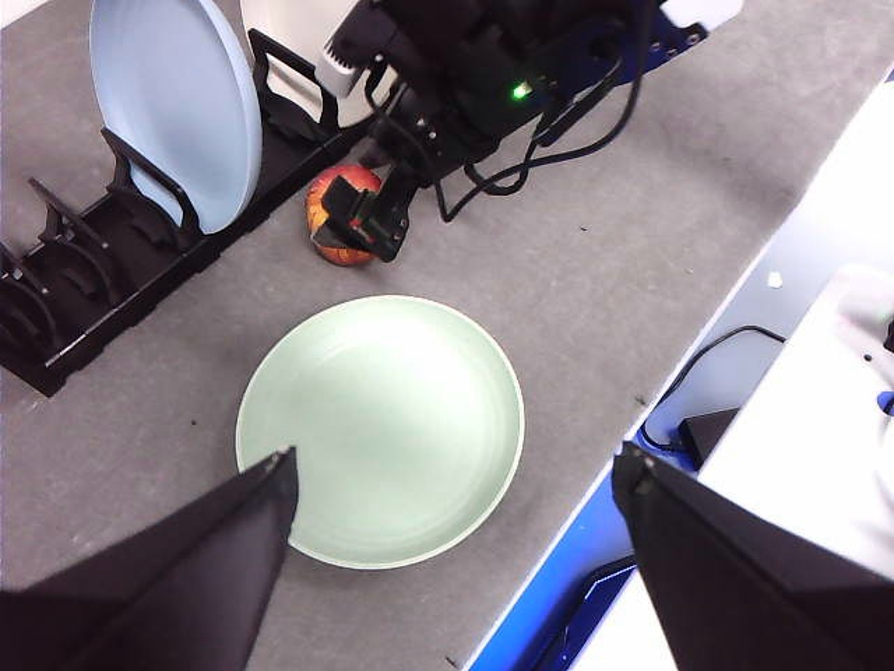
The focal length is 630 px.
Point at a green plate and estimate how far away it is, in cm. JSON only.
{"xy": [380, 429], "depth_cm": 46.5}
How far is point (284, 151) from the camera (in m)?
0.584
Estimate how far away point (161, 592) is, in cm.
8.1
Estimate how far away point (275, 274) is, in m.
0.534
